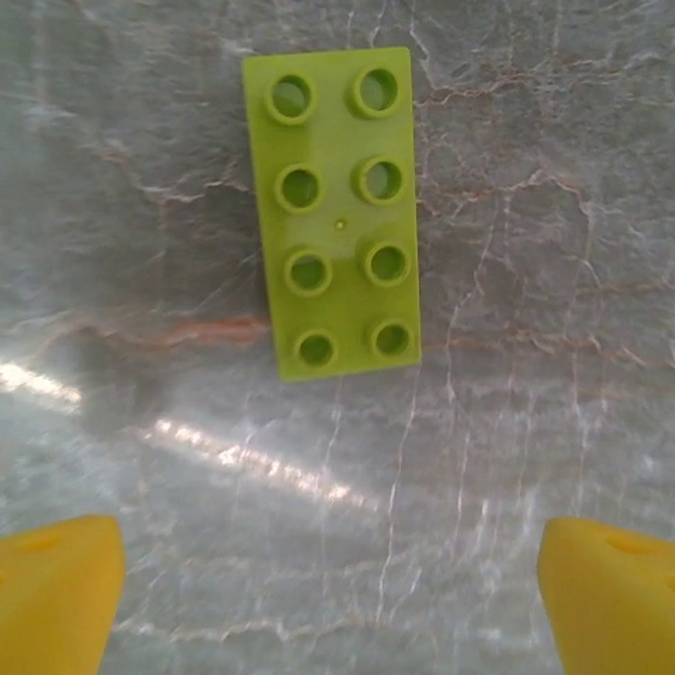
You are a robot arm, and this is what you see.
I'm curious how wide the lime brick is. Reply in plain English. It's about 31 mm across.
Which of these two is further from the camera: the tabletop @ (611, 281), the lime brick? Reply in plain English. It would be the tabletop.
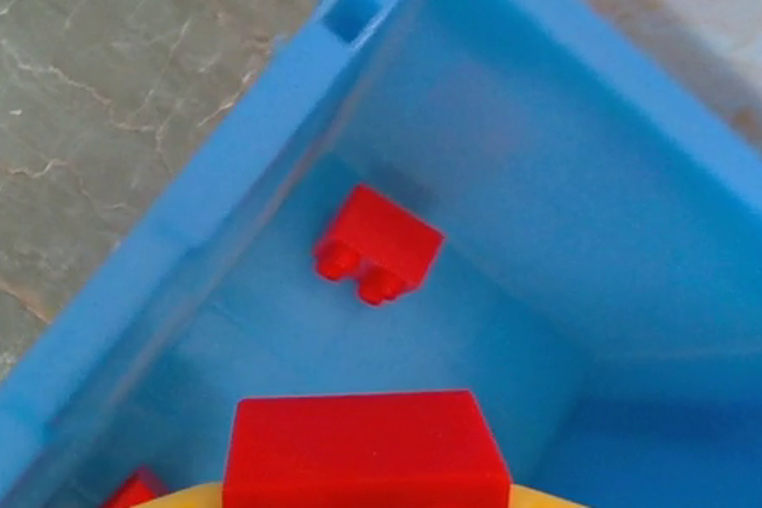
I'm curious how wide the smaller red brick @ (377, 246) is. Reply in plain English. It's about 33 mm across.
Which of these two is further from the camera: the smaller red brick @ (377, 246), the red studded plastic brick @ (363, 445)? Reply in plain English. It would be the smaller red brick.
